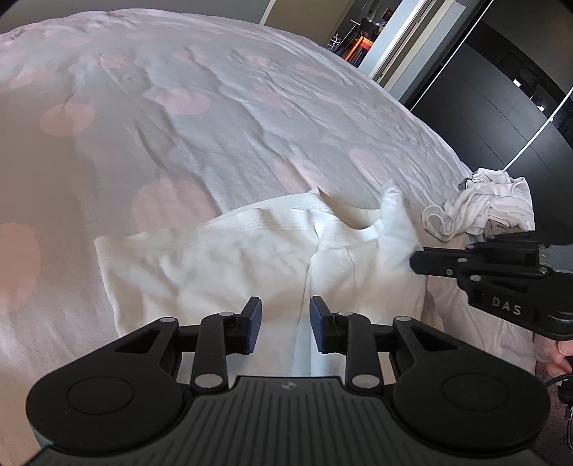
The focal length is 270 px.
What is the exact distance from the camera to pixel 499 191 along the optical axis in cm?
43.1

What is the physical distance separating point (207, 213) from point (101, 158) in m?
0.119

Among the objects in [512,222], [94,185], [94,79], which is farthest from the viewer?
[512,222]

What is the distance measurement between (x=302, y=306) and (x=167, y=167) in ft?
0.558

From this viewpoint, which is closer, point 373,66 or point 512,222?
point 512,222

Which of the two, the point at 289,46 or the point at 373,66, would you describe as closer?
the point at 289,46

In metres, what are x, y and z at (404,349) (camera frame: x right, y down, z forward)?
(0.038, 0.036, 0.076)

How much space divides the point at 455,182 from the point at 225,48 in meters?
0.646

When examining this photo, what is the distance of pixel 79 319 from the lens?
0.124m

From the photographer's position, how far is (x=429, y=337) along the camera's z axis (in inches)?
3.12

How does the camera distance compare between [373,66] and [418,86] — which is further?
[373,66]

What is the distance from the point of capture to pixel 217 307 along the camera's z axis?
0.543ft

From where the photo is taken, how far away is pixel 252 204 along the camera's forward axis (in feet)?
0.746

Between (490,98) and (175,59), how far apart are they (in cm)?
180.8

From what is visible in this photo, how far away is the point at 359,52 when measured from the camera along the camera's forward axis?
2.763 m

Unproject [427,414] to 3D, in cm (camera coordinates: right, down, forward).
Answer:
(3.0, 3.8, 4.3)

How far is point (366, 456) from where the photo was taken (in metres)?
0.037

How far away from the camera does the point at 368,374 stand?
62 mm

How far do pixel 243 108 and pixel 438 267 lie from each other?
1.010ft

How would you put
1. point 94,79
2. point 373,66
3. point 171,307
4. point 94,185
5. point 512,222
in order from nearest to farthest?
point 171,307 → point 94,185 → point 94,79 → point 512,222 → point 373,66

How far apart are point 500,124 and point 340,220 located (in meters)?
1.769

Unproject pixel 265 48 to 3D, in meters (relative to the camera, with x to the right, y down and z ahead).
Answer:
(-0.060, -0.509, 0.578)

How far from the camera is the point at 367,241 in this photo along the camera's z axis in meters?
0.210
